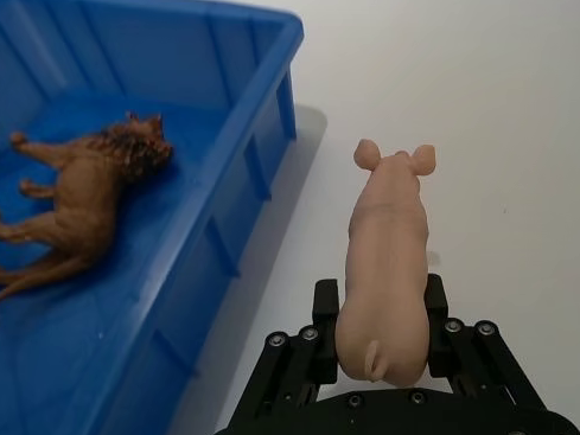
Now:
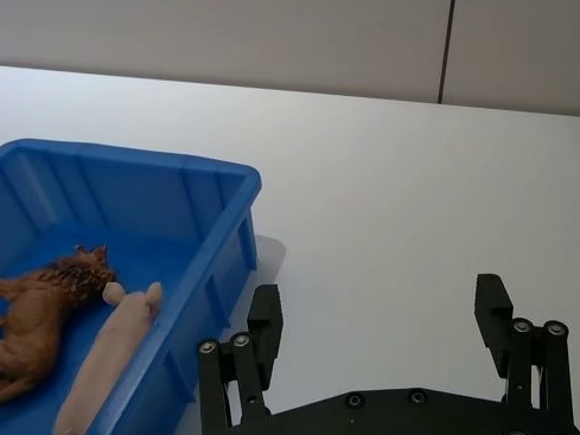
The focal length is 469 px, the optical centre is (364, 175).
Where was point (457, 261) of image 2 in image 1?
[520, 136]
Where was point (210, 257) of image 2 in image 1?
[252, 112]
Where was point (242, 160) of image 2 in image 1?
hidden
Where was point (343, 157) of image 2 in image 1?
[384, 22]
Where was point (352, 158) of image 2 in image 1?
[395, 23]
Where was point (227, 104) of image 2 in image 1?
out of view
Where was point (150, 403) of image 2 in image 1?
[193, 272]
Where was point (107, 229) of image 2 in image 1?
[124, 95]
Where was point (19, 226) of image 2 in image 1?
[25, 89]
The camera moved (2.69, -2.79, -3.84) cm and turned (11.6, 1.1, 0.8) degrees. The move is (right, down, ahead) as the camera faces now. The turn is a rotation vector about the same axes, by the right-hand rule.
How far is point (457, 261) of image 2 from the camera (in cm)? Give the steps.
In image 1: (520, 136)
Lens distortion: small
Without the rotation = (520, 136) rotated by (-11.6, -1.1, -0.8) degrees = (511, 229)
Parallax in x = 511 - 457 = 54 px
Pixels from centre = 511 - 364 = 147 px
Depth = (focal length * move right - pixels from centre * move ahead) / parallax = (469 * 2.69 - 147 * (-3.84)) / 54 = (1261.61 - (-564.48)) / 54 = 1826.09 / 54 = 33.8 cm
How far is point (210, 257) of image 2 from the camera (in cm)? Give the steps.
In image 1: (252, 112)
Lens distortion: small
Without the rotation = (252, 112) rotated by (-11.6, -1.1, -0.8) degrees = (243, 209)
Parallax in y = 209 - 257 = -48 px
Pixels from centre = 209 - 175 = 34 px
Depth = (focal length * move down - pixels from centre * move ahead) / parallax = (469 * (-2.79) - 34 * (-3.84)) / (-48) = (-1308.51 - (-130.56)) / (-48) = -1177.95 / (-48) = 24.5 cm
